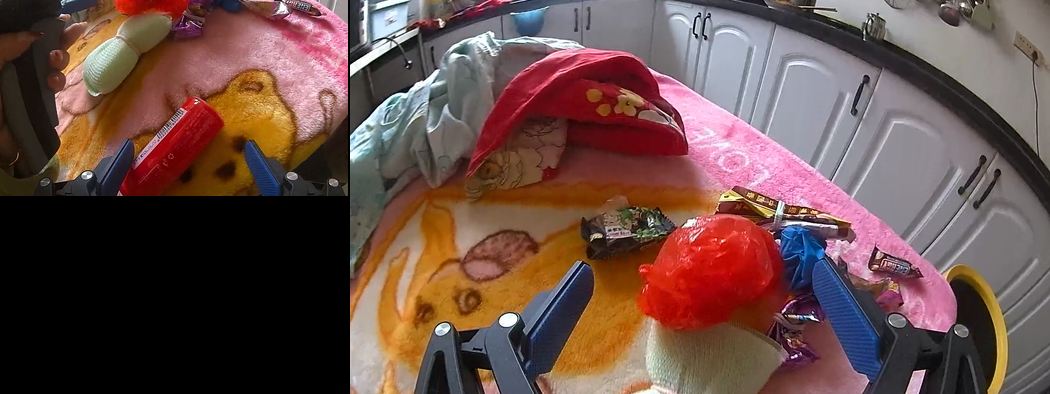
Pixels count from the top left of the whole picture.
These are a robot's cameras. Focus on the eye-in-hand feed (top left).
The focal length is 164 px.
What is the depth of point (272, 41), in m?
0.160
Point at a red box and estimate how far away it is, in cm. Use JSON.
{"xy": [175, 151], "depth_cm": 10.6}
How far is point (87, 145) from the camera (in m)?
0.157
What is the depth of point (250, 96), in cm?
13.6
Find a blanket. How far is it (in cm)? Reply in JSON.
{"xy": [257, 58], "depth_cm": 15.4}
